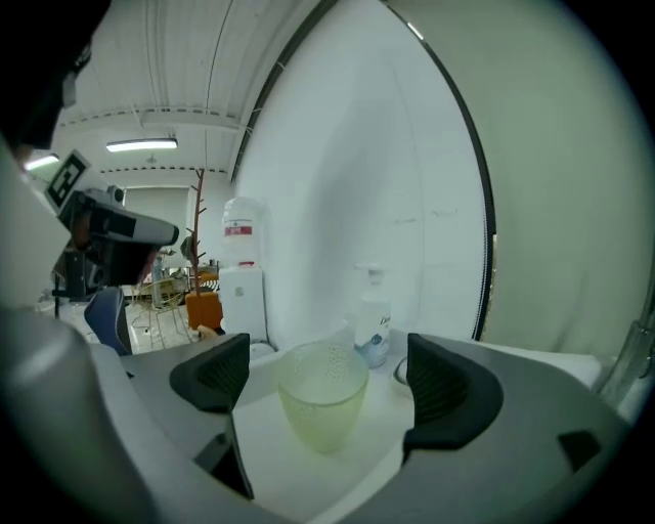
Question: how far between point 257,157 and point 194,234
In cm, please.
Answer: 91.8 cm

Question: Based on this photo, what's the distance between point 218,207 and point 220,135? In cm, please.
Answer: 166.0 cm

Question: How far is point 257,157 from where the picture was taken? In cm, please.
Answer: 126.3 cm

Question: From the camera's point of view, is point 235,318 or point 439,331 farther away?
Answer: point 235,318

Question: For this photo, is point 194,234 or point 289,242 closer to the camera?
Answer: point 289,242

Question: What's the camera's distance to point 220,135? In cm, please.
Answer: 180.7 cm

